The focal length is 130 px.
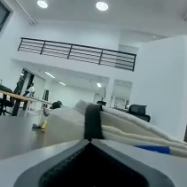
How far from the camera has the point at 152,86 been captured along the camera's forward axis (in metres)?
2.479

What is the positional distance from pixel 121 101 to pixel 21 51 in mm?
5758

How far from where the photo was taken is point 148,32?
227.79 inches

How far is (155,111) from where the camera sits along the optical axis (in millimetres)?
2044

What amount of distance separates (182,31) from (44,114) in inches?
279.45

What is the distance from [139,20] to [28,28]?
5.969 m

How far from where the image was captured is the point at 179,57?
60.27 inches

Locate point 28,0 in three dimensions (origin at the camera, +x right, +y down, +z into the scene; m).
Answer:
(-3.236, -4.569, 5.244)

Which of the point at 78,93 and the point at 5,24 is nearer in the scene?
the point at 5,24

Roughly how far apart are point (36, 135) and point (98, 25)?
693.1cm

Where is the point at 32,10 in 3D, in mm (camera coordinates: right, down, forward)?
(-3232, -4325, 5782)

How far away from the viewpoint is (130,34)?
6.449 metres

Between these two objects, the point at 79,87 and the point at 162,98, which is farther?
the point at 79,87

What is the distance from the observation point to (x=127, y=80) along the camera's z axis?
5.533m

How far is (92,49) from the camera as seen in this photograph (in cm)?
598.0

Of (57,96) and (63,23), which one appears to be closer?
(63,23)

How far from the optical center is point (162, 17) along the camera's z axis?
548.2 centimetres
